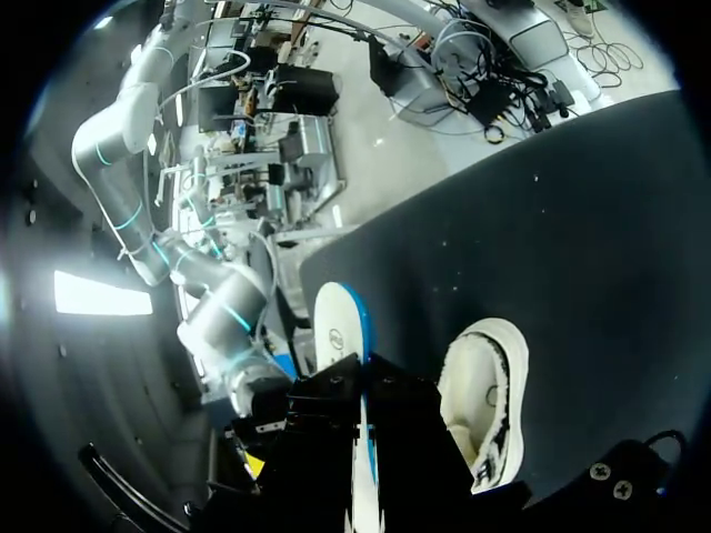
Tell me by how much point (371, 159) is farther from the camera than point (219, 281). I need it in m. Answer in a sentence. Point (371, 159) is 1.14 meters farther back.
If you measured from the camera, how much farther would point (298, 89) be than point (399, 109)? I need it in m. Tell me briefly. By about 0.68 meters.
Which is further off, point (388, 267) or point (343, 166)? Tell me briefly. Probably point (343, 166).
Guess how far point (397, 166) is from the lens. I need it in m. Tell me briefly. Close to 1.30 meters.
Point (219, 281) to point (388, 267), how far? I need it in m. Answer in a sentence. I get 0.27 meters.
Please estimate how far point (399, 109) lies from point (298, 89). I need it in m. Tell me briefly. Estimated: 1.29 meters.
